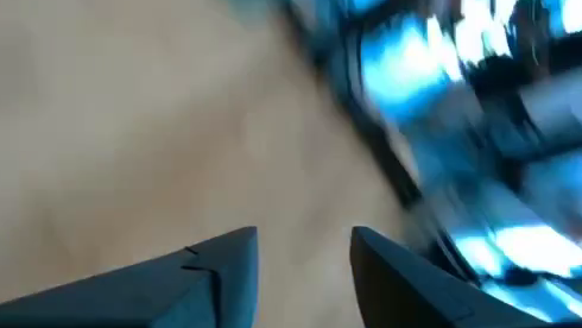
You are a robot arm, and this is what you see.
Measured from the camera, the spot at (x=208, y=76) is 0.469 m away.
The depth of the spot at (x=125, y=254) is 0.320 m.
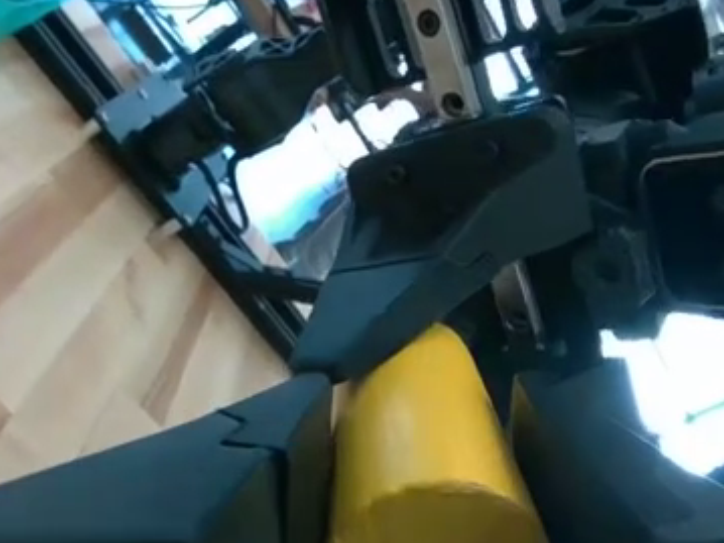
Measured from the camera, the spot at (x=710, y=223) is 0.166 m away.
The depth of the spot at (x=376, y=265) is 0.140 m.
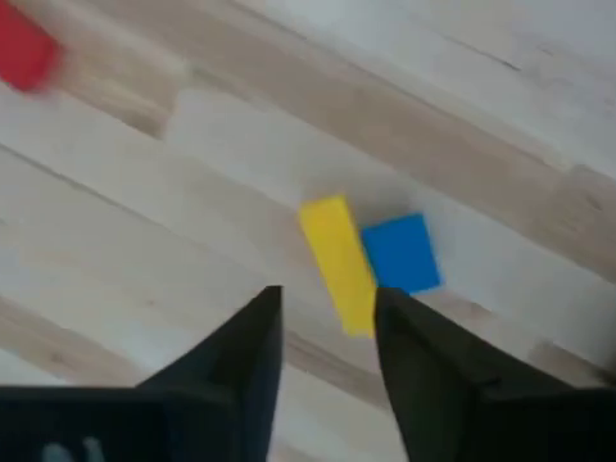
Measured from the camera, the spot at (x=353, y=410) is 0.263 m away.
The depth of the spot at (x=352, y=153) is 0.220 m.
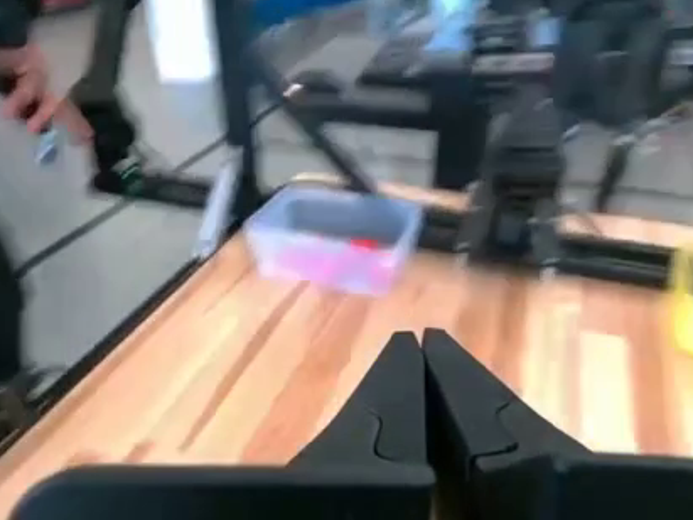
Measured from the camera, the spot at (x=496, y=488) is 0.057 m away.
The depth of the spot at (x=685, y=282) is 0.573 m.
